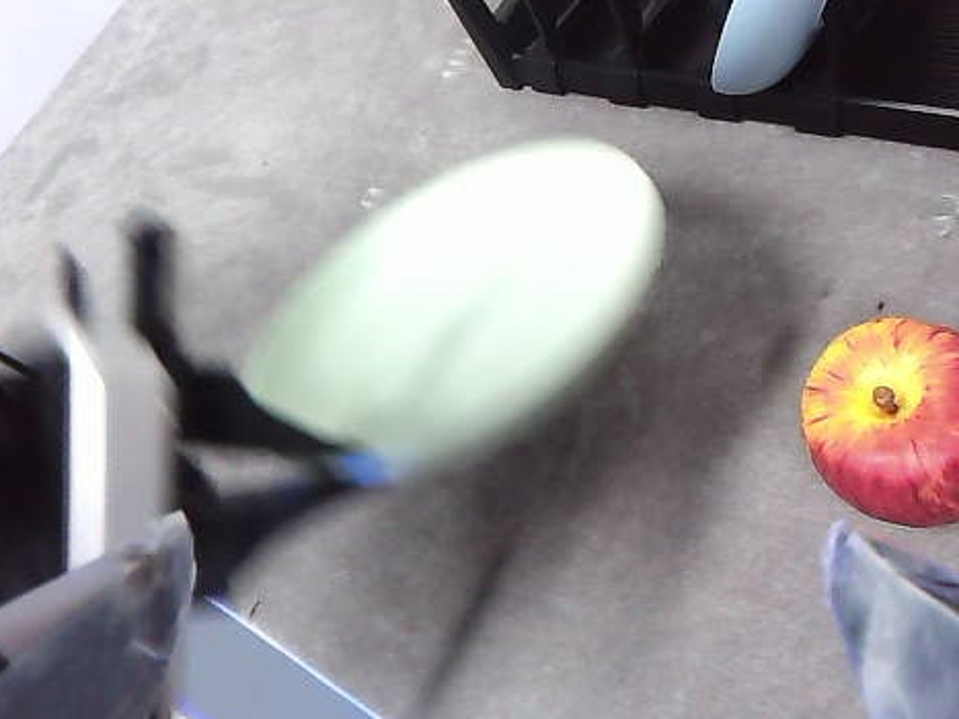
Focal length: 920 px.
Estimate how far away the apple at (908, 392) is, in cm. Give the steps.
Physical span ~ 7.2 cm
Opposite edges: (908, 317), (908, 524)
Span in pixels = 524 - 317 = 207 px
Depth = focal length * physical span / span in pixels = 920 * 7.2 / 207 = 32.0 cm
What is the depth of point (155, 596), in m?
0.116
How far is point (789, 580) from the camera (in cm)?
36.2
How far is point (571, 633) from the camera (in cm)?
39.0
